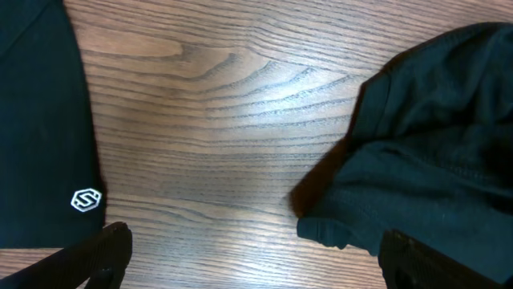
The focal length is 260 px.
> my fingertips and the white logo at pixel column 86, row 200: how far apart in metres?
0.162
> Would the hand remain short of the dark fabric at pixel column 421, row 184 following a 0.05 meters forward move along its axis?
Yes.
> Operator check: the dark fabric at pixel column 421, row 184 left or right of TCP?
right
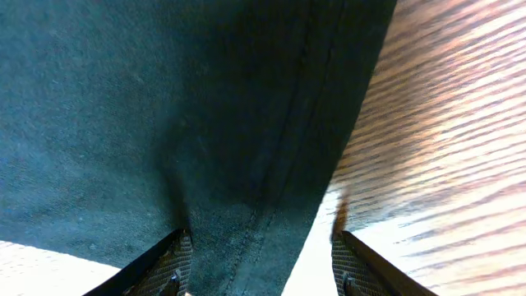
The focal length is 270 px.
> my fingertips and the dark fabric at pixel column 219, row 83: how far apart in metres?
0.057
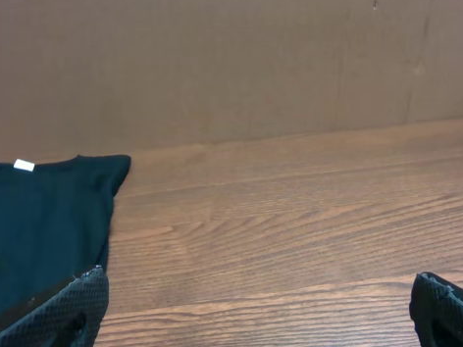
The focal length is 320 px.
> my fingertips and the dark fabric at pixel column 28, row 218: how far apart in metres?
0.389
